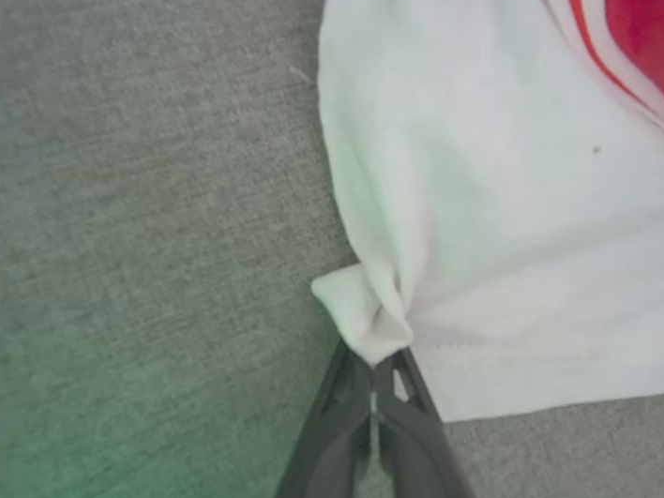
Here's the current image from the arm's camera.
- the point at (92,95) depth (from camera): 84 millimetres.
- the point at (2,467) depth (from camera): 77 millimetres.
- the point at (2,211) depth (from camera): 80 millimetres.
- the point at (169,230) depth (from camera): 85 millimetres.
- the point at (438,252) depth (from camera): 93 millimetres.
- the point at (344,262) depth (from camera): 90 millimetres.
